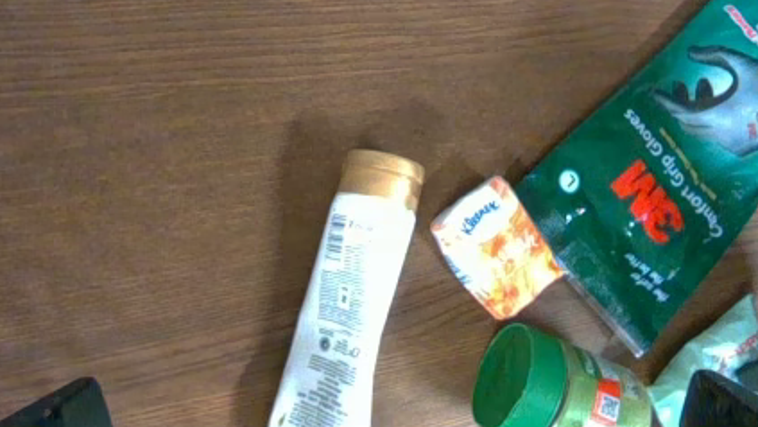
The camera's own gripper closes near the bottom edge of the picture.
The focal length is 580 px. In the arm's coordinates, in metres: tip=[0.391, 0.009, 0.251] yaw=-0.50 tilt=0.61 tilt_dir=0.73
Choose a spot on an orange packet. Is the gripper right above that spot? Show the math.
Orange packet: pixel (491, 241)
Where the gripper would land: (298, 312)
Error right in the image ≈ 0.113 m
Error up in the image ≈ 0.043 m
Image right, in the arm's axes = (cos(yaw), sin(yaw)) = (cos(-0.50), sin(-0.50)) = (0.878, -0.479)
Image up, in the arm's axes = (-sin(yaw), cos(yaw)) = (0.479, 0.878)
Move = error right × image right + error up × image up = 0.113 × (0.878, -0.479) + 0.043 × (0.479, 0.878) = (0.120, -0.016) m
Target = tip + move = (0.391, 0.009) + (0.120, -0.016) = (0.511, -0.007) m
Length of the move = √(0.120² + (-0.016)²) = 0.121 m
Lined up (within 0.02 m)? 0.121 ≥ 0.02, so no
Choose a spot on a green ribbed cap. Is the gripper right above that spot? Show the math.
Green ribbed cap: pixel (518, 392)
Where the gripper would land: (298, 312)
Error right in the image ≈ 0.116 m
Error up in the image ≈ -0.040 m
Image right, in the arm's axes = (cos(yaw), sin(yaw)) = (cos(-0.50), sin(-0.50)) = (0.878, -0.479)
Image up, in the arm's axes = (-sin(yaw), cos(yaw)) = (0.479, 0.878)
Move = error right × image right + error up × image up = 0.116 × (0.878, -0.479) + (-0.040) × (0.479, 0.878) = (0.083, -0.091) m
Target = tip + move = (0.391, 0.009) + (0.083, -0.091) = (0.474, -0.082) m
Length of the move = √(0.083² + (-0.091)²) = 0.123 m
Lined up (within 0.02 m)? 0.123 ≥ 0.02, so no
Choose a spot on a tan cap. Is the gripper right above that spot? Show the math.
Tan cap: pixel (380, 174)
Where the gripper would land: (298, 312)
Error right in the image ≈ 0.041 m
Error up in the image ≈ 0.077 m
Image right, in the arm's axes = (cos(yaw), sin(yaw)) = (cos(-0.50), sin(-0.50)) = (0.878, -0.479)
Image up, in the arm's axes = (-sin(yaw), cos(yaw)) = (0.479, 0.878)
Move = error right × image right + error up × image up = 0.041 × (0.878, -0.479) + 0.077 × (0.479, 0.878) = (0.073, 0.048) m
Target = tip + move = (0.391, 0.009) + (0.073, 0.048) = (0.464, 0.057) m
Length of the move = √(0.073² + 0.048²) = 0.087 m
Lined up (within 0.02 m)? 0.087 ≥ 0.02, so no
